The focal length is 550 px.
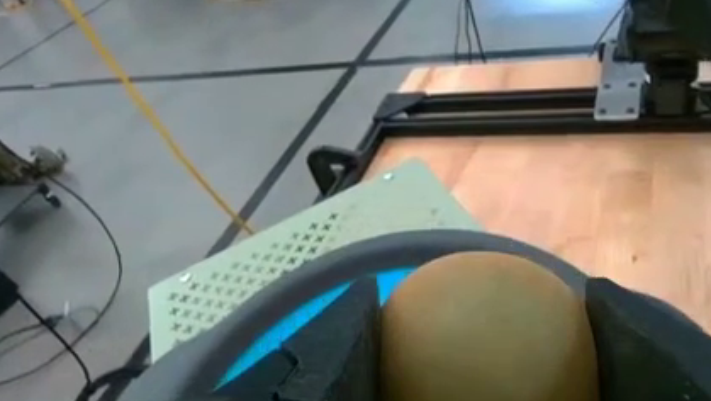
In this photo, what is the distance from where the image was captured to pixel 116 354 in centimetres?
192.1

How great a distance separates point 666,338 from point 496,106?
2.233 feet

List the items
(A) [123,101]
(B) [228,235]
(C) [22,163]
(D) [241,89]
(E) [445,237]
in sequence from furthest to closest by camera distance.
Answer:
(A) [123,101] > (D) [241,89] > (C) [22,163] > (B) [228,235] > (E) [445,237]

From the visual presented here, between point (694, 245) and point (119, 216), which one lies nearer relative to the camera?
point (694, 245)

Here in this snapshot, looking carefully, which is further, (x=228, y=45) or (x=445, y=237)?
(x=228, y=45)

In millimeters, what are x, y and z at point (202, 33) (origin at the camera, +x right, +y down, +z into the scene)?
(-1076, -1202, 4139)

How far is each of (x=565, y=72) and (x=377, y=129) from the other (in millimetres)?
277

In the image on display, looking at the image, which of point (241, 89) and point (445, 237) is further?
point (241, 89)

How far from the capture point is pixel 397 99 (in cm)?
79.0

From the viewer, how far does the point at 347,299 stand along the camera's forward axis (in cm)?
9.5

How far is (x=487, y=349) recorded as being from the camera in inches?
3.29

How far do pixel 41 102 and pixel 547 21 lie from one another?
3.36 metres

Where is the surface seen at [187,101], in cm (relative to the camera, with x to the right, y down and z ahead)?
(-94.5, -57.0, 331.7)

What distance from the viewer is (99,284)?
2.25m

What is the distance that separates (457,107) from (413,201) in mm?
373

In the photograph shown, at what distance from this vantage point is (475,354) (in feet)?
0.28

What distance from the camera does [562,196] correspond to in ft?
1.87

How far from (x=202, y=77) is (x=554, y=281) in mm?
3637

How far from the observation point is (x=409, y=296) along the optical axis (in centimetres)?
9.3

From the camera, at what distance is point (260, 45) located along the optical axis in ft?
11.92

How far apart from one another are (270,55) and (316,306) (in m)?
3.34

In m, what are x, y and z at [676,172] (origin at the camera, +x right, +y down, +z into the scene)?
(0.337, -0.030, 0.535)

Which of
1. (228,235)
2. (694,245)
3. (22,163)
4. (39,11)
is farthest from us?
(39,11)
